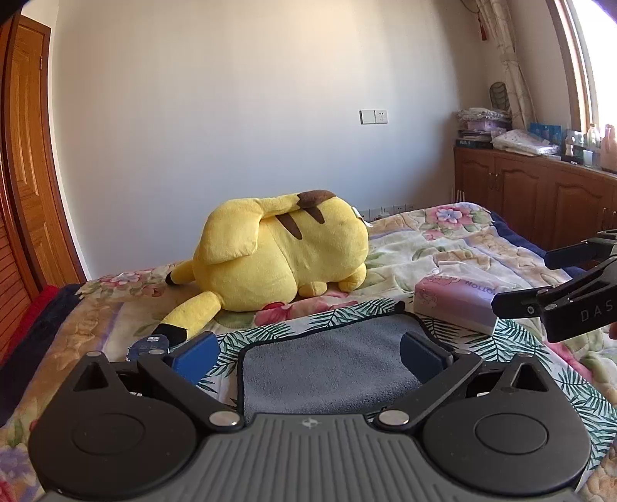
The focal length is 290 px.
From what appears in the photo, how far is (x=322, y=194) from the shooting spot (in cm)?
60.8

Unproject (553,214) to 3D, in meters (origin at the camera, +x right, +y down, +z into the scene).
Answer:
(1.154, -0.250, 0.986)

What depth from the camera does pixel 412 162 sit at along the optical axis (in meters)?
1.613

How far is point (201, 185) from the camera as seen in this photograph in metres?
1.424

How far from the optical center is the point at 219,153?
1.380 meters

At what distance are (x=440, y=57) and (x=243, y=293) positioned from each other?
190.0cm

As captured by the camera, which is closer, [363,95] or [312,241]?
[312,241]

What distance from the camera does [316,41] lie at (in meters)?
1.229

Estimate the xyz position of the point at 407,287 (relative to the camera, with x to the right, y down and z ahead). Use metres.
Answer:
(0.210, 0.045, 0.608)

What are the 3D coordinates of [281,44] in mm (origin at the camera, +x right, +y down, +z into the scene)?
(-162, -1201, 1204)

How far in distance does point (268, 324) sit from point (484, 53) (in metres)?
2.254

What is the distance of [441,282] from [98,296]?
81.4cm

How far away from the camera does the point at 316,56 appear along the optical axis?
126.7 cm

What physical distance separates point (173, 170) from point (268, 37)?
2.947 ft

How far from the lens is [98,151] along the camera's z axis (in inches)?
46.48

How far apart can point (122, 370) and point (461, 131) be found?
2.018m

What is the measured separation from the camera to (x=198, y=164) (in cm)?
137.4

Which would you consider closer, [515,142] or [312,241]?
[312,241]

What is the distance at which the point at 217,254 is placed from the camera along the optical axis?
502 millimetres

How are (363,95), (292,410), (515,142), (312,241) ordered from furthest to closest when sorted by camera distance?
(363,95)
(515,142)
(312,241)
(292,410)

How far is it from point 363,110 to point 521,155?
0.912 metres

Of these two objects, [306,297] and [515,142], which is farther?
[515,142]

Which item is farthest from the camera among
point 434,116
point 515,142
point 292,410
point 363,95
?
point 434,116
